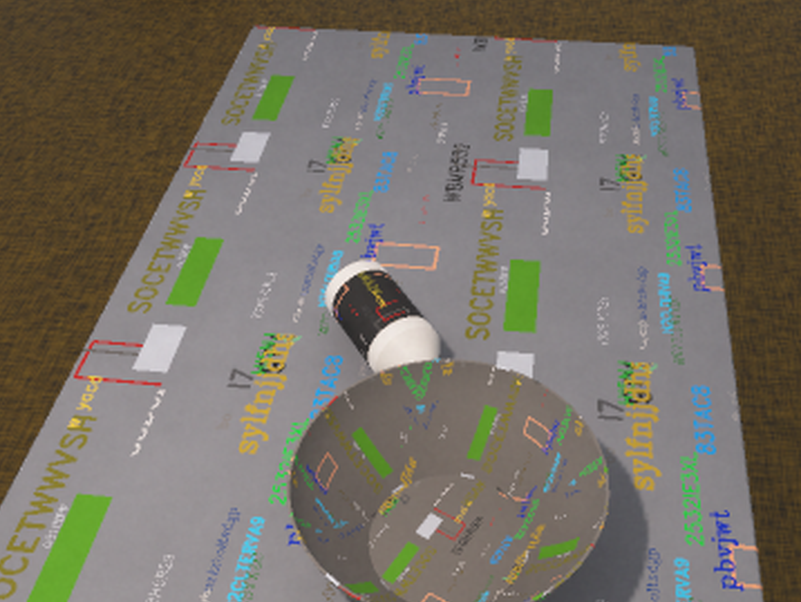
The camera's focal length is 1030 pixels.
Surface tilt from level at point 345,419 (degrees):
64 degrees
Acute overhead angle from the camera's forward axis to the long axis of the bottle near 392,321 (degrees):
26 degrees
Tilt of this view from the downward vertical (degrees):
47 degrees
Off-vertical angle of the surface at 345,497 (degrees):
39 degrees
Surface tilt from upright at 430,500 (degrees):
90 degrees
